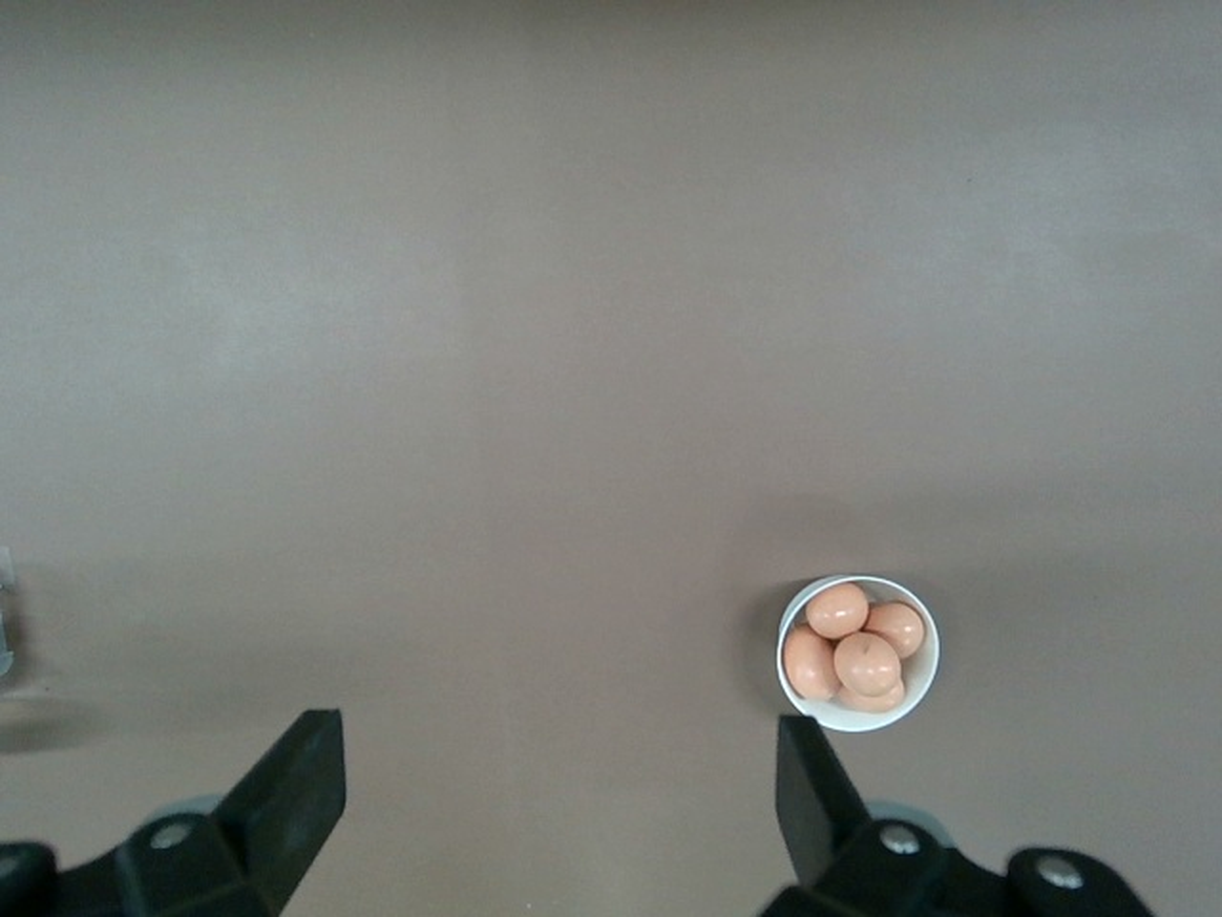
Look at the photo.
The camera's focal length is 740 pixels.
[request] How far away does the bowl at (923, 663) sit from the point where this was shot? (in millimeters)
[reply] 540 millimeters.
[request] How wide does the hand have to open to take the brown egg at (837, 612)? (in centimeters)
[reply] 4.5 centimeters.
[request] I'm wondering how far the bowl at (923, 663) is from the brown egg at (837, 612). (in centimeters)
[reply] 7.9 centimeters.
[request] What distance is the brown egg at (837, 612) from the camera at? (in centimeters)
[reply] 52.9 centimeters.
